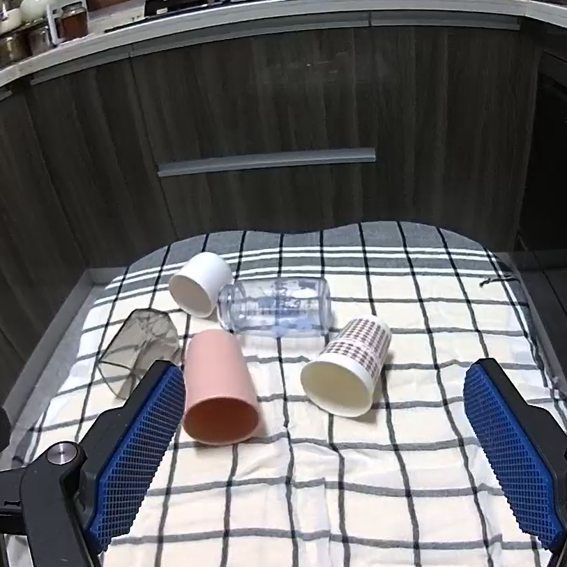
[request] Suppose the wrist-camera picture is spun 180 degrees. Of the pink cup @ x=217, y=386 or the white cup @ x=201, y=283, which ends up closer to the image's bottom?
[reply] the white cup
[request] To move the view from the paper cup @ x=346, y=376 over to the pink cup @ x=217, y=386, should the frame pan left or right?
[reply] left
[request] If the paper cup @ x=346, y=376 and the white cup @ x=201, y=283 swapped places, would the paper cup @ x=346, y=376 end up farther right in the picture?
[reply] no
